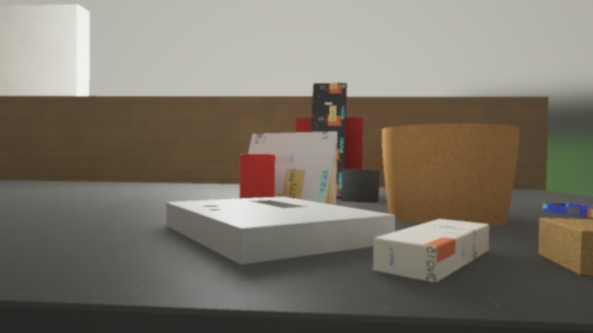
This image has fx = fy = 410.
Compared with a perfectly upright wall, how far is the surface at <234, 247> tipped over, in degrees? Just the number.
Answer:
0
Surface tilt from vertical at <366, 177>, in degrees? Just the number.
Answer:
0
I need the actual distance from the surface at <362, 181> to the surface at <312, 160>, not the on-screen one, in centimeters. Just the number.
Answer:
9.4
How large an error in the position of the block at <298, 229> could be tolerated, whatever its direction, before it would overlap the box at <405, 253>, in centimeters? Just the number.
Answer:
2.6
